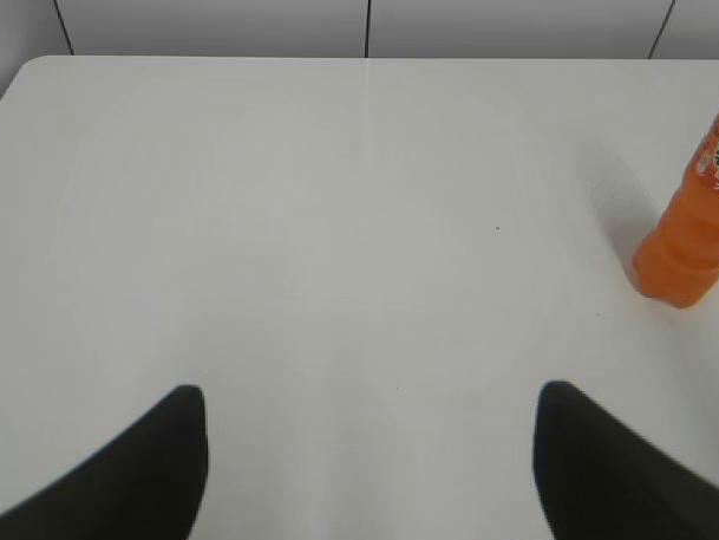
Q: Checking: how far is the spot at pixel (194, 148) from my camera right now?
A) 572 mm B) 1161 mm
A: A)
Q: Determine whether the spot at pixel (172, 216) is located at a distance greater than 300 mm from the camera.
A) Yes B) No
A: A)
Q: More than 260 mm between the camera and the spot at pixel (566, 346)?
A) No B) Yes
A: B)
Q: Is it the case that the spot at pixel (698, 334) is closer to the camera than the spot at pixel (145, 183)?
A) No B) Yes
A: B)
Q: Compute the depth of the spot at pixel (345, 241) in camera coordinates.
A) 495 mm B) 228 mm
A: A)
